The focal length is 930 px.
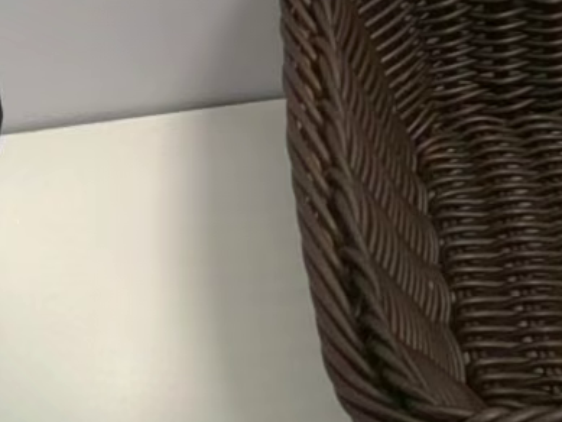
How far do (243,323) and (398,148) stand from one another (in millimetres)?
83

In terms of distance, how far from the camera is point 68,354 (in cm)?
34.3

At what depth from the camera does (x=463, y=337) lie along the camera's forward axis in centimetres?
30.6

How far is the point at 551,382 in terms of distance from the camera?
0.959ft

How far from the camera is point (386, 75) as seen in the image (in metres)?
0.325

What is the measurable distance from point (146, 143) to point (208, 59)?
0.046 meters

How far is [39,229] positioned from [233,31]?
112mm

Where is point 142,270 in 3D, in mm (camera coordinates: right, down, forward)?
(-53, 22, 359)

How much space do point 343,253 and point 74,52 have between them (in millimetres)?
189

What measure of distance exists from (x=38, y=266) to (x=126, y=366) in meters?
0.061

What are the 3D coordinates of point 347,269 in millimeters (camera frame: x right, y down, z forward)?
(16, 14, 227)

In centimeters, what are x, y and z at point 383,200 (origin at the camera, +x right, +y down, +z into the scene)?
(3.0, -0.4, 27.6)

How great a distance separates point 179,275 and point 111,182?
0.190ft

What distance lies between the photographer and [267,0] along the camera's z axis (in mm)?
351

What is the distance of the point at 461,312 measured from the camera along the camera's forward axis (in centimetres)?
30.9

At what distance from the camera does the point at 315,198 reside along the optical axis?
23.5 cm

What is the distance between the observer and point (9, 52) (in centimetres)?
37.1

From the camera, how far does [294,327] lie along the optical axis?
1.095ft
